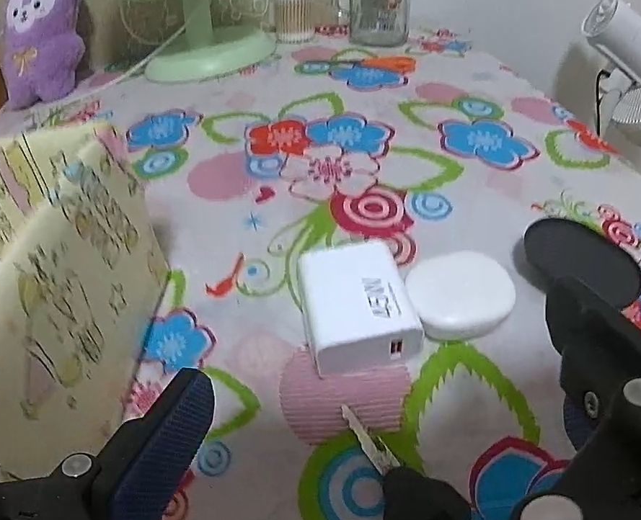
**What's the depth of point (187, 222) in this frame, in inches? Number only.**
11.1

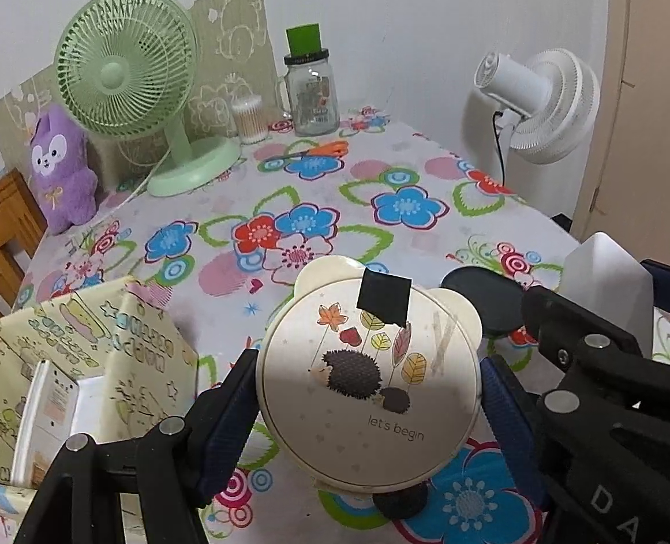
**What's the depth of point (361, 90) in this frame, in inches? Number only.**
26.7

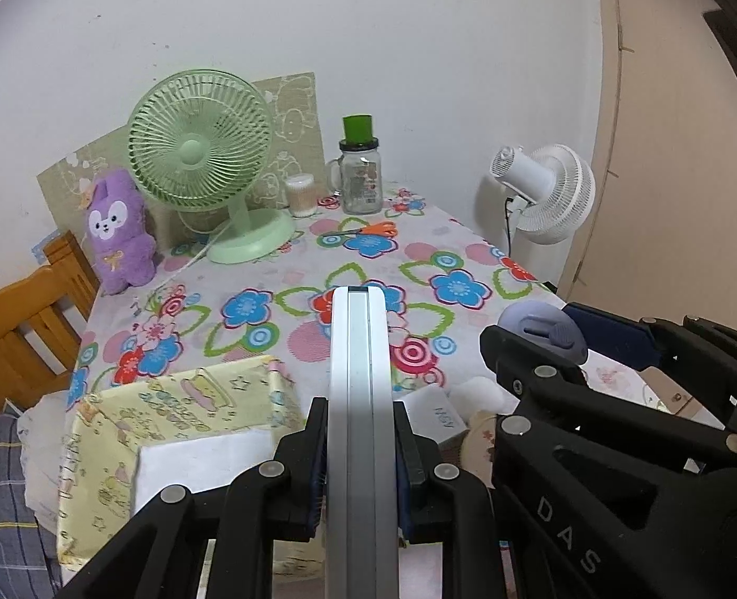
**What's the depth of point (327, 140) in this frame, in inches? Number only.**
24.7

